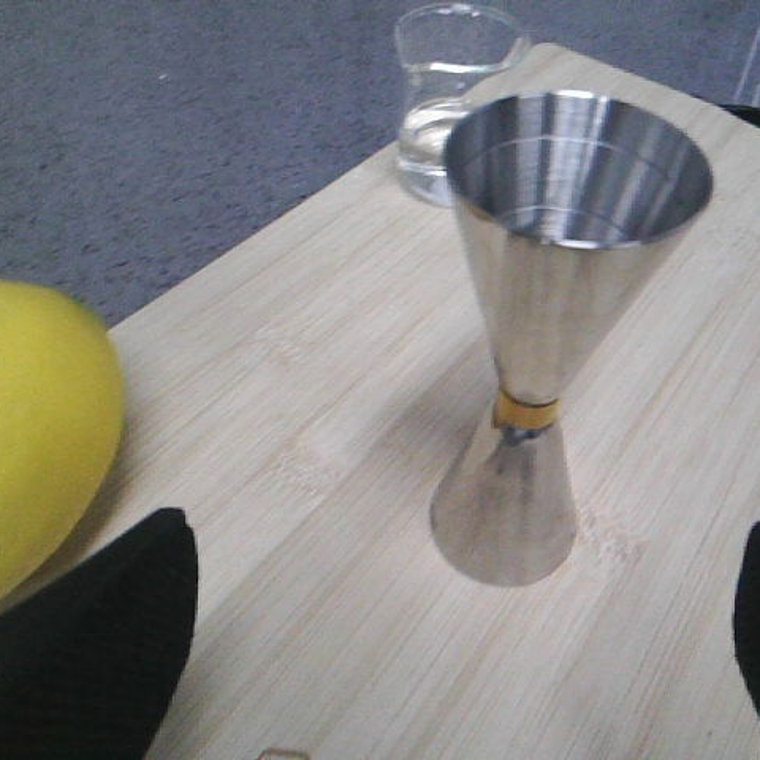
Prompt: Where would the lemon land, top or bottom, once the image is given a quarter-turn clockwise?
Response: top

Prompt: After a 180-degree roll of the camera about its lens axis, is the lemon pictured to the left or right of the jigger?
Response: right

